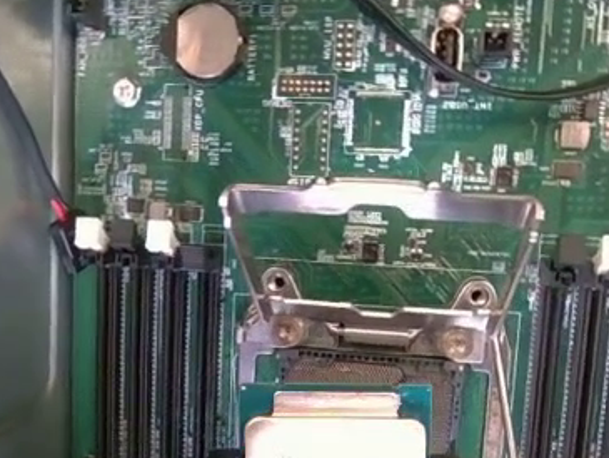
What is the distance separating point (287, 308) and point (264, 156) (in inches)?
1.71

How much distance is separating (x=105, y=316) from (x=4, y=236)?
40mm

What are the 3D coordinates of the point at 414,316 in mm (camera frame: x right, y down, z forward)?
(30, 24, 179)

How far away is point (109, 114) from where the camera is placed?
0.638 feet

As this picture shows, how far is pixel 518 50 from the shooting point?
0.179 meters

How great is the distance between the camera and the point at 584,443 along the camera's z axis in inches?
6.90

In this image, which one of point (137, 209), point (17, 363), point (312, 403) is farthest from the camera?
point (137, 209)

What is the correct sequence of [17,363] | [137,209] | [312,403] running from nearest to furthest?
[312,403], [17,363], [137,209]

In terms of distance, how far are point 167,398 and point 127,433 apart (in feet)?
0.057

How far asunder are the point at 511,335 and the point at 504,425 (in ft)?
0.080

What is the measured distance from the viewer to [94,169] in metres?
0.196

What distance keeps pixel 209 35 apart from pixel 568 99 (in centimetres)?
9.5

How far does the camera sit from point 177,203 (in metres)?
0.192

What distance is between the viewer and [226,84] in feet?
0.622

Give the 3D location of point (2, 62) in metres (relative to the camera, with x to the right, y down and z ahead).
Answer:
(-0.074, -0.041, 0.163)

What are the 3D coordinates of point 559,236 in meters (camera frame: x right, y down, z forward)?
(0.062, 0.002, 0.163)

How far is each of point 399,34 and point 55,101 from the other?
99mm

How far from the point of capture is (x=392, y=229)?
0.184 m

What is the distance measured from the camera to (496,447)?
17.8cm

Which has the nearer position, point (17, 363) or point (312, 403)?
point (312, 403)

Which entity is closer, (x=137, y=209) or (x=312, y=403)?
(x=312, y=403)

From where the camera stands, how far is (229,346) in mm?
190
